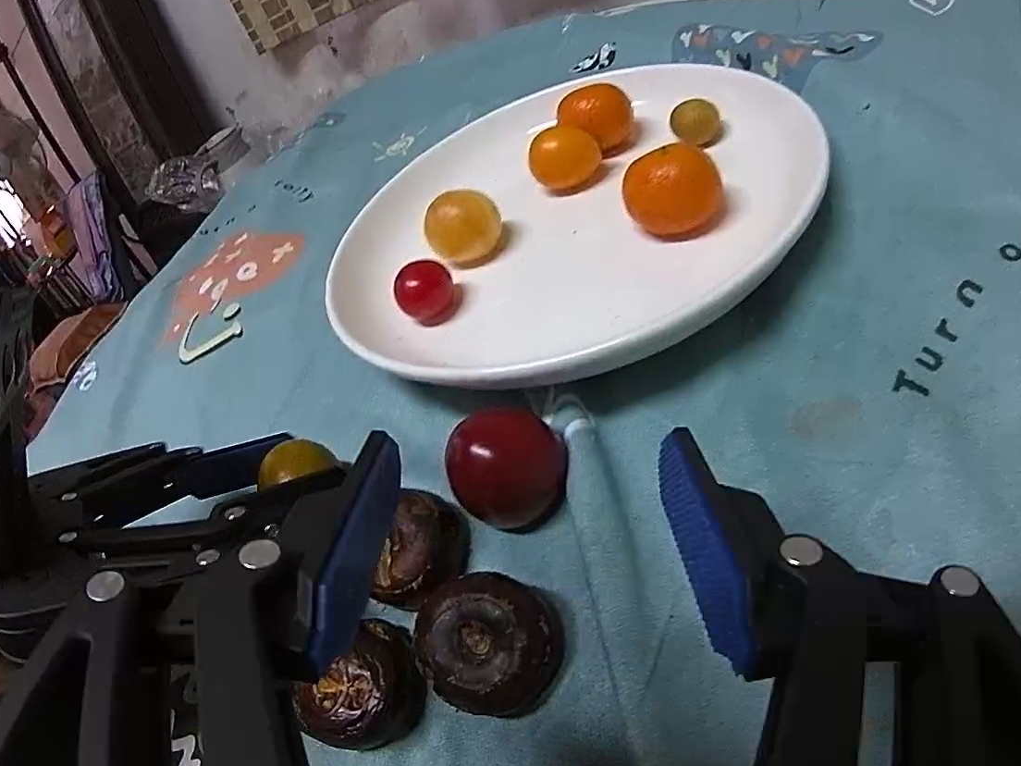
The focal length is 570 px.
**Question:** Bucketing x into two bins where bin 0 is the left half, which does the part of the teal printed cloth located at [1002, 341] fall in, column 0 or column 1?
**Answer:** column 1

**Question:** Which way do you tap the dark red plum located at [505, 465], right or left in this view, to open the gap between it and the yellow-orange tomato located at [297, 461]?
**Answer:** right

**Question:** Would pushing the dark red plum located at [505, 465] toward the yellow-orange tomato located at [297, 461] send it rightward in this image?
**Answer:** no

